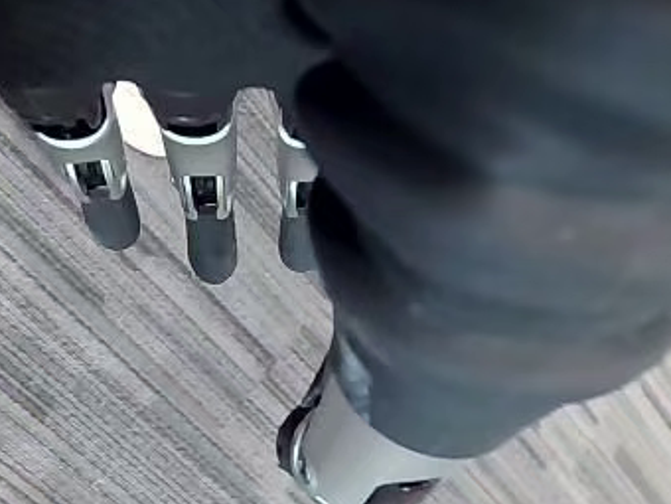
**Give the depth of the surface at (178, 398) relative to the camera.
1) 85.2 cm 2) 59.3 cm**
2

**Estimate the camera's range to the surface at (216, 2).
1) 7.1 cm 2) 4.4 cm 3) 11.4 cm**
1

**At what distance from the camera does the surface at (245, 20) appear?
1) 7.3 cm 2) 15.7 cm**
1

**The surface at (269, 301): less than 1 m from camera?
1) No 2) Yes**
2

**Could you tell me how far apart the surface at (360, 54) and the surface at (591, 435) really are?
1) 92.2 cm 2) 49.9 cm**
1

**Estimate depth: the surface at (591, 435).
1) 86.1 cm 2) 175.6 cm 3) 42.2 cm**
1

